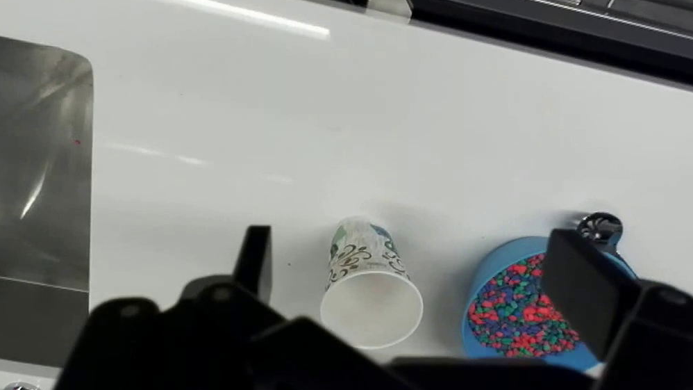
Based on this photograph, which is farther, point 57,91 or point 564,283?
point 57,91

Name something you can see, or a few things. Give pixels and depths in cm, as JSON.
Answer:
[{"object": "patterned paper cup", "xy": [373, 308], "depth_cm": 48.1}]

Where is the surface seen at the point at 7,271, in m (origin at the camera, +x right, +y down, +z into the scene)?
(-0.505, 0.114, 0.725)

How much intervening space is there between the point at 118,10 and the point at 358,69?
208mm

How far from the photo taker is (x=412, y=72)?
456mm

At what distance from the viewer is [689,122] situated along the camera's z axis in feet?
1.623

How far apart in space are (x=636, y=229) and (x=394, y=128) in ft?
0.917

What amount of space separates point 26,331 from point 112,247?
26.0 cm

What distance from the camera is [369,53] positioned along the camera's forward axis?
44.6 centimetres

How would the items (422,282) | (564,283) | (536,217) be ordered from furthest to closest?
(422,282), (536,217), (564,283)

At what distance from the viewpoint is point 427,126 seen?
1.580 ft

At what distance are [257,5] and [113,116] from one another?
16.8 cm

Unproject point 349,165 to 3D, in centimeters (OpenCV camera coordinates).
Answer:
(0.2, -2.9, 49.6)

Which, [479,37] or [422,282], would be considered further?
[422,282]

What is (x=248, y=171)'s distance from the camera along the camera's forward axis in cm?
49.4

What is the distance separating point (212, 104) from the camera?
1.505ft

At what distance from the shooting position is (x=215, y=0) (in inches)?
16.37

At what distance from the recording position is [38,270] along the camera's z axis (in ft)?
2.391
